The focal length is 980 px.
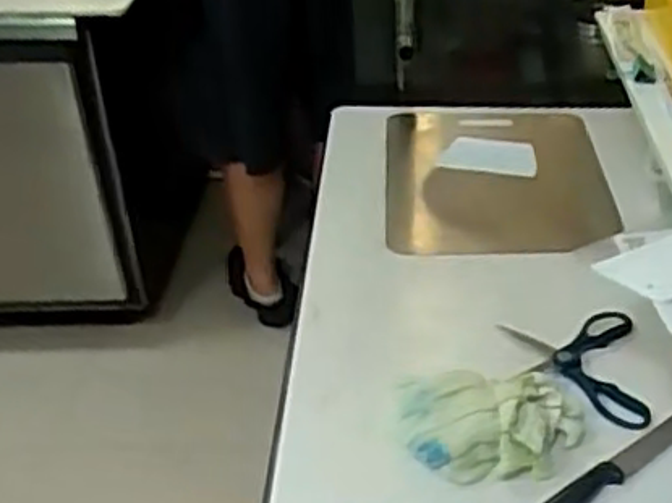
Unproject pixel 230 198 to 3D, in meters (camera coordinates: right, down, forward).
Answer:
(-0.245, -0.129, 2.460)

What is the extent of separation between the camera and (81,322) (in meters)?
2.449

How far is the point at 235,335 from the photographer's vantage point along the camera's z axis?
231.6 centimetres

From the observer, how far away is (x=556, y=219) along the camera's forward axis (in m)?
1.332

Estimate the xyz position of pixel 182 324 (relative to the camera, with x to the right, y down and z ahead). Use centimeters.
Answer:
(-34.8, 17.0, 238.2)

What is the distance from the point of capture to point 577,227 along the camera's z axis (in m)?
1.321

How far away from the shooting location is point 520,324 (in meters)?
0.977

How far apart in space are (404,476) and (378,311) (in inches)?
9.13

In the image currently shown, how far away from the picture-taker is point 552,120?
145.0 centimetres

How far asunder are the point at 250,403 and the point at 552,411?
1.157 m

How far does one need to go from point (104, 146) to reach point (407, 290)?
4.536ft

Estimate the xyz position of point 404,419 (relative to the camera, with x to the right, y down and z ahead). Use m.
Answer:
(0.061, 0.149, 0.869)

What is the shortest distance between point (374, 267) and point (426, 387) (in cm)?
23.0

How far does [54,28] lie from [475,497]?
1514 millimetres

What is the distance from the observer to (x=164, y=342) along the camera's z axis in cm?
228.7

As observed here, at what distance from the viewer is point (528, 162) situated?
132.7cm

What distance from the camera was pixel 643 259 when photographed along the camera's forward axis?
0.840 metres

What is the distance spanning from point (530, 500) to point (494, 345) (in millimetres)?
208
